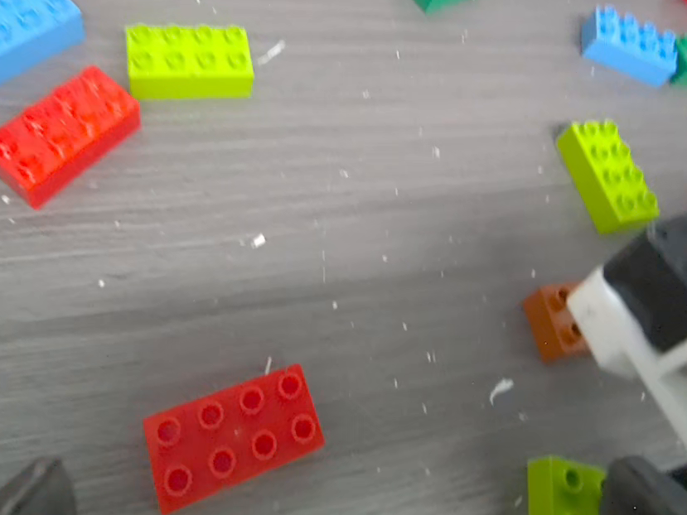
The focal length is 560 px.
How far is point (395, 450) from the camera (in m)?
0.243
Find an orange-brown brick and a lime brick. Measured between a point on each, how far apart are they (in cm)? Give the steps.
Orange-brown brick: at (558, 337), depth ~ 27.2 cm
Lime brick: at (188, 61), depth ~ 29.5 cm
Offset across the image ~ 22.8 cm
Depth offset = 29.5 - 27.2 = 2.3 cm
Total distance = sqrt(offset across the image**2 + depth offset**2) = sqrt(22.8**2 + 2.3**2) = 22.9 cm
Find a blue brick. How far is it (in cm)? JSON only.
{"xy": [22, 23], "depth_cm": 27.8}
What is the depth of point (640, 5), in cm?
47.5
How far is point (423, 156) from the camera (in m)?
0.329
